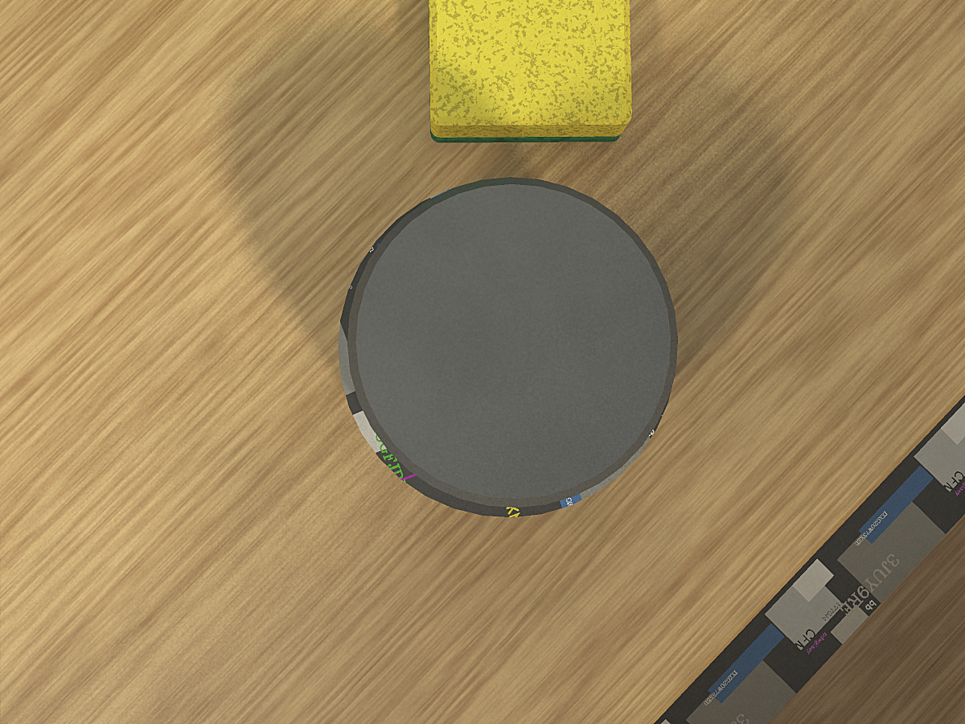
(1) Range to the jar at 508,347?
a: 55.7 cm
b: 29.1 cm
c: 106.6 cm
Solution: b
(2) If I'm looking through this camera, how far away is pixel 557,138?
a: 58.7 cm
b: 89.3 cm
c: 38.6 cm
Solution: c
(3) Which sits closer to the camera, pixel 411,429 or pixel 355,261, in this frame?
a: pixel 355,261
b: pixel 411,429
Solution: b
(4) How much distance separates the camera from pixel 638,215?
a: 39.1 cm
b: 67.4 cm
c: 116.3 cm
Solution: a
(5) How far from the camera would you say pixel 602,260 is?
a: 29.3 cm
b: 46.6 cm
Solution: a
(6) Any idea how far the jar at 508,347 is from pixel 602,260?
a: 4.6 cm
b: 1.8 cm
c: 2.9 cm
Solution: c
